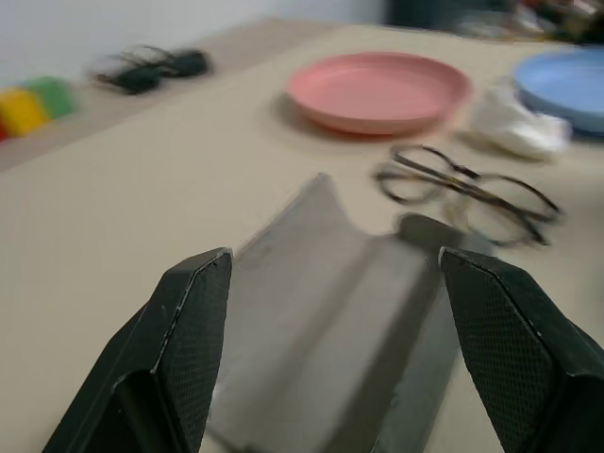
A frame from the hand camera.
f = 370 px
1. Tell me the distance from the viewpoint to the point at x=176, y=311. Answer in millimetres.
66mm
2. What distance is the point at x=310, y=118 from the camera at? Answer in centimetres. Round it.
37cm
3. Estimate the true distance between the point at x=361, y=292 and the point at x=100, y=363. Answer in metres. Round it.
0.17m
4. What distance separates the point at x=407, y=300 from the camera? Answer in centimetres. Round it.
20cm
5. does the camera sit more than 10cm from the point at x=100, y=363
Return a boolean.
false
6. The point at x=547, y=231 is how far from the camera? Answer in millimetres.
237mm
